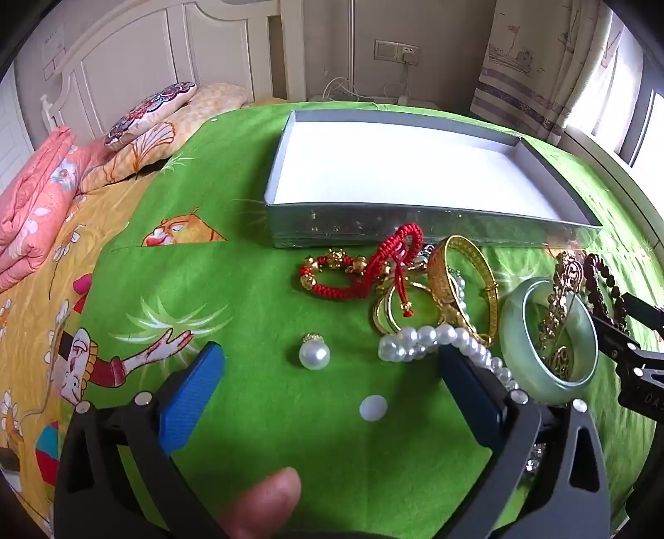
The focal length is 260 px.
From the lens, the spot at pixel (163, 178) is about 214 millimeters away.
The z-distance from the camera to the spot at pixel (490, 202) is 182 millimeters.
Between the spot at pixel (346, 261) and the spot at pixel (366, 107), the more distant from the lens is the spot at pixel (366, 107).
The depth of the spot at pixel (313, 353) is 105 millimeters.
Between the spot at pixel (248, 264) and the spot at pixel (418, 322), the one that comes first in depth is the spot at pixel (418, 322).
